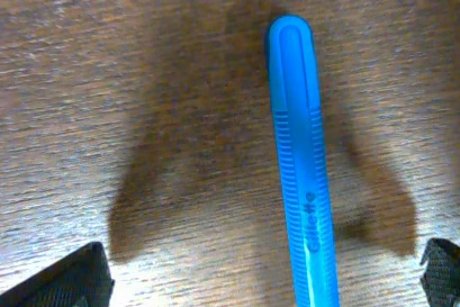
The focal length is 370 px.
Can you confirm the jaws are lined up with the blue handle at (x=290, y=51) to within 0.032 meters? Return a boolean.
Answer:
false
